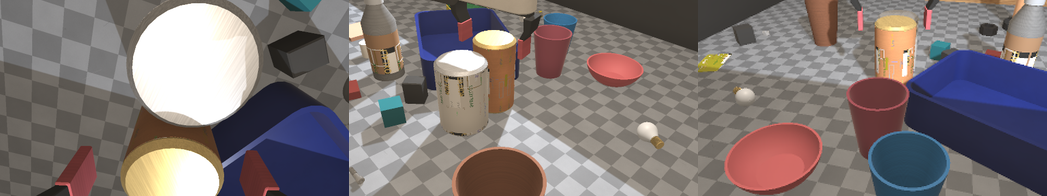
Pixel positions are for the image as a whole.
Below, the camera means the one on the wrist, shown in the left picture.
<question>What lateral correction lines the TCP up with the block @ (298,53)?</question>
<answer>Right 11.1cm</answer>
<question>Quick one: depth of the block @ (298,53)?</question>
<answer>16.6cm</answer>
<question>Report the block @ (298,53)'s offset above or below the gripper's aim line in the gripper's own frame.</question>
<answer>Up 6.0cm</answer>
